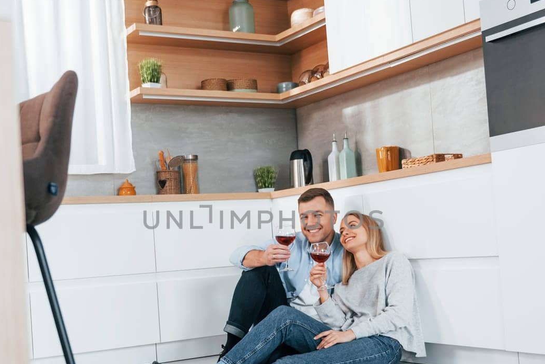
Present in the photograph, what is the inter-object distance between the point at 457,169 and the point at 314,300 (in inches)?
33.2

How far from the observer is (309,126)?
4794 millimetres

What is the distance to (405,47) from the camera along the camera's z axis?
352 cm

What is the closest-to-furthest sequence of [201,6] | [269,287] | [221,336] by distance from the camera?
1. [269,287]
2. [221,336]
3. [201,6]

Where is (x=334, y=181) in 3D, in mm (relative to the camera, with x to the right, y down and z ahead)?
(323, -3, 3737)

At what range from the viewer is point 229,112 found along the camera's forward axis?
15.4 ft

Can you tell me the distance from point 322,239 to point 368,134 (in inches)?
45.1

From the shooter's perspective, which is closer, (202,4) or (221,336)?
(221,336)

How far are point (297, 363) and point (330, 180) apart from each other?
6.36 feet

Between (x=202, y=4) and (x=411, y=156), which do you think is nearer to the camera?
(x=411, y=156)

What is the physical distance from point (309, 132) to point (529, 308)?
2438 mm

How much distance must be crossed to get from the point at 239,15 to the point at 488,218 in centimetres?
241

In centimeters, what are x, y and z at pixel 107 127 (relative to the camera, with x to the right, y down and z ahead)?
(-95, -31, 414)

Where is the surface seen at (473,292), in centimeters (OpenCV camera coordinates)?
(80, 44, 284)

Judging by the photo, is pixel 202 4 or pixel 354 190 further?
pixel 202 4

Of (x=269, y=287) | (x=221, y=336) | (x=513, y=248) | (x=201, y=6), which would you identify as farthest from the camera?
(x=201, y=6)

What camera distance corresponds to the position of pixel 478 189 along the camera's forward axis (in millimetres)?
2823

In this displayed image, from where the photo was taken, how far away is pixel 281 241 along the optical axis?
293 centimetres

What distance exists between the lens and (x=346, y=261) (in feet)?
10.3

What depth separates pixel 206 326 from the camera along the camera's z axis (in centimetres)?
380

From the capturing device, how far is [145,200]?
3.69m

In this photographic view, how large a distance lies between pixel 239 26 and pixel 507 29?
220 cm

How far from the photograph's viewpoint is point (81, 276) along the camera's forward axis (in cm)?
348
